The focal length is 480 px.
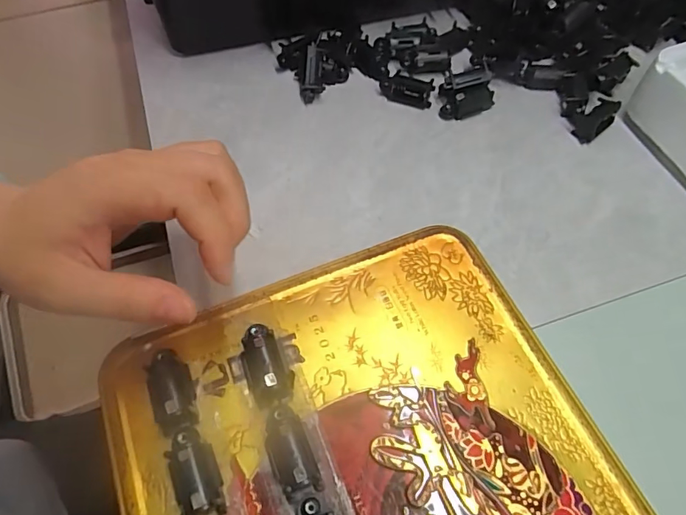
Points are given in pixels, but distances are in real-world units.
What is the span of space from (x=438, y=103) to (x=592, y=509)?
244mm

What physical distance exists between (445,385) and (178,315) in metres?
0.12

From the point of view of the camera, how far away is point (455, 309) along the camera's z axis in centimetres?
23.5

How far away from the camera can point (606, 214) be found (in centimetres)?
27.9

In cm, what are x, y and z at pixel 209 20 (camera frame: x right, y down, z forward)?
(-9.2, -16.4, 33.0)

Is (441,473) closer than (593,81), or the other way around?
(441,473)

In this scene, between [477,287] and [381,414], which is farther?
[477,287]

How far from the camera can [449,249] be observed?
250mm

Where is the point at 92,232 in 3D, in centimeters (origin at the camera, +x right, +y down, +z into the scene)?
(-9.4, -0.9, 18.0)

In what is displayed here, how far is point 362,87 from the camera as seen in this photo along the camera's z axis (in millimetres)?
334

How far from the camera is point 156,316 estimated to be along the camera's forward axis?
181 millimetres

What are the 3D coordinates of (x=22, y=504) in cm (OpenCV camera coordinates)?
(-20.4, 15.7, 30.2)

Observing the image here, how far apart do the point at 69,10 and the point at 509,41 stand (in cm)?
216.5

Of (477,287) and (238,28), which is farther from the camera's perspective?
(238,28)

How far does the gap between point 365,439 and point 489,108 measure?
23.0cm

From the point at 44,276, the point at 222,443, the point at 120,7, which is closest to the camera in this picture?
the point at 44,276

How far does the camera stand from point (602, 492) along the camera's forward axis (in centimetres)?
19.3

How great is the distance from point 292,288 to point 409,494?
0.10 meters

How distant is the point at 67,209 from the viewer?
0.17 meters

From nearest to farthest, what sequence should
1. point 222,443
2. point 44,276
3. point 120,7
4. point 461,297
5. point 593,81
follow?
point 44,276, point 222,443, point 461,297, point 593,81, point 120,7

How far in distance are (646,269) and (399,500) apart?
0.18 meters

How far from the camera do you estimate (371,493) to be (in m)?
0.19

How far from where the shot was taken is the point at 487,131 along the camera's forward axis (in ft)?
1.03
